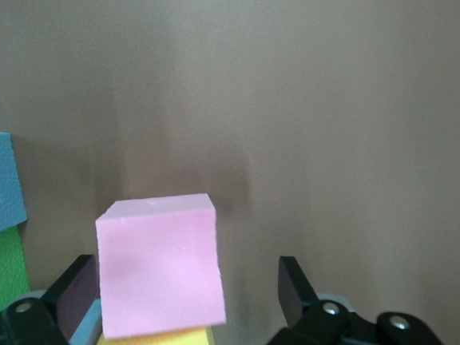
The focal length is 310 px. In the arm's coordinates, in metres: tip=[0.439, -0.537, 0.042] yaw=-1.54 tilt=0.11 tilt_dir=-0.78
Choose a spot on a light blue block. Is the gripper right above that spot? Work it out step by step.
Light blue block: pixel (88, 332)
Spot straight below the gripper: (187, 273)
Gap right in the picture ~ -0.056 m
Gap up in the picture ~ -0.033 m
Picture right, in the arm's axes = (cos(yaw), sin(yaw)) = (cos(-1.54), sin(-1.54)) = (0.031, -1.000)
Picture up, in the arm's axes = (-sin(yaw), cos(yaw)) = (1.000, 0.031)
Move = gap right * picture right + gap up * picture up = -0.056 * (0.031, -1.000) + (-0.033) * (1.000, 0.031) = (-0.035, 0.055) m
Target = tip + move = (0.439, -0.537) + (-0.035, 0.055) = (0.404, -0.482) m
Distance to move = sqrt((-0.035)**2 + 0.055**2) = 0.065 m
Lined up (within 0.02 m)? 0.065 >= 0.02, so no
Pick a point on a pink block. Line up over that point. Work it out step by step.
Pink block: pixel (160, 285)
Spot straight below the gripper: (187, 273)
Gap right in the picture ~ -0.014 m
Gap up in the picture ~ -0.002 m
Picture right, in the arm's axes = (cos(yaw), sin(yaw)) = (cos(-1.54), sin(-1.54)) = (0.031, -1.000)
Picture up, in the arm's axes = (-sin(yaw), cos(yaw)) = (1.000, 0.031)
Move = gap right * picture right + gap up * picture up = -0.014 * (0.031, -1.000) + (-0.002) * (1.000, 0.031) = (-0.002, 0.014) m
Target = tip + move = (0.439, -0.537) + (-0.002, 0.014) = (0.437, -0.523) m
Distance to move = sqrt((-0.002)**2 + 0.014**2) = 0.014 m
Lined up to begin with (within 0.02 m)? 0.014 < 0.02, so yes
